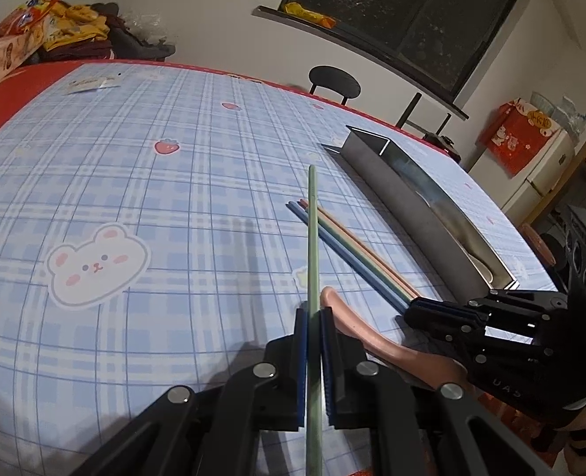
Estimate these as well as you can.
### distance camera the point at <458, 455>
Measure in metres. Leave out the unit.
0.038

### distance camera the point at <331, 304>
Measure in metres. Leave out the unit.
0.156

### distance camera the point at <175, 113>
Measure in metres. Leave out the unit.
0.283

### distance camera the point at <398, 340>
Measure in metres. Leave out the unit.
0.171

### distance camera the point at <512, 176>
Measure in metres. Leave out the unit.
1.430

